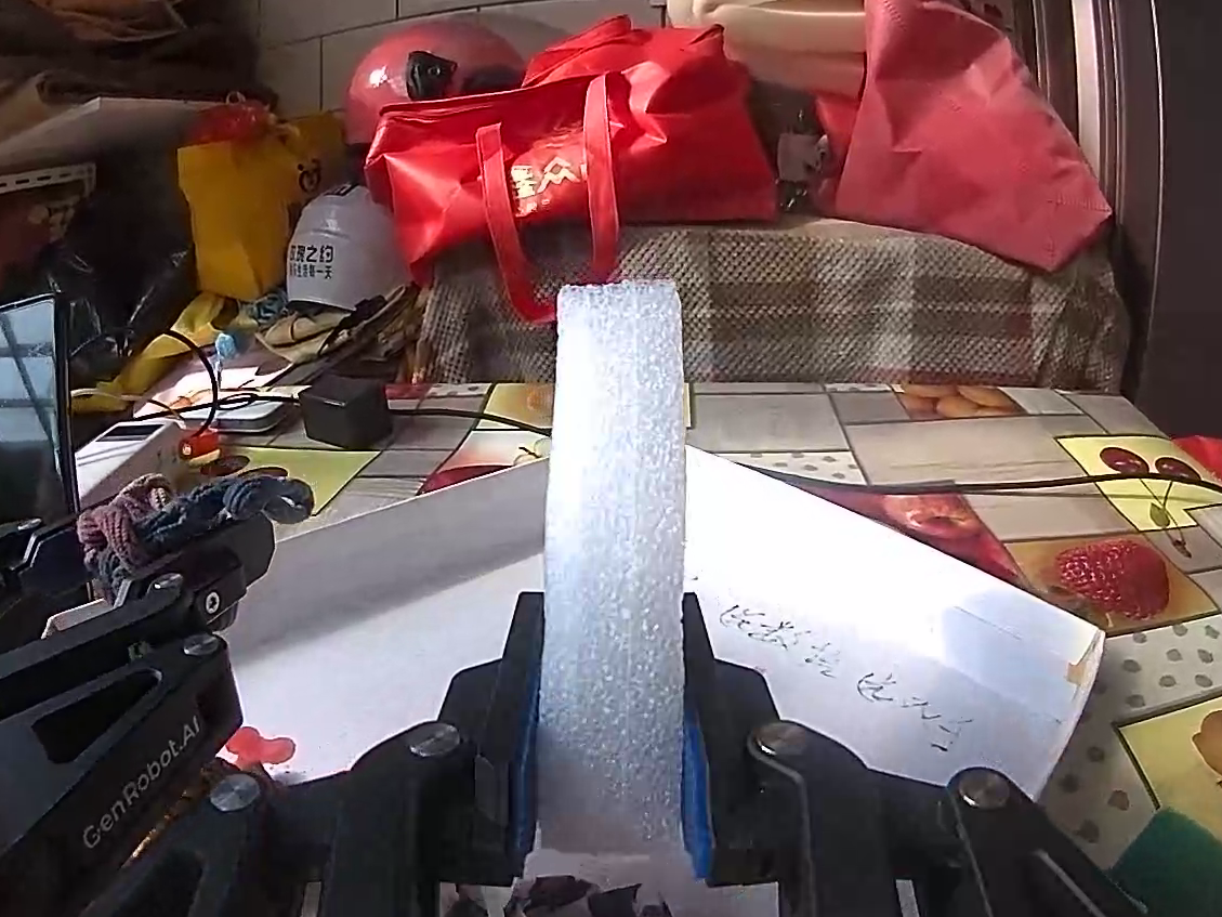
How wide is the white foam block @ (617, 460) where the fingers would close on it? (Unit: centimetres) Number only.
2.1

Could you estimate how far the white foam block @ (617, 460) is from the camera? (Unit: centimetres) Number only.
10.8

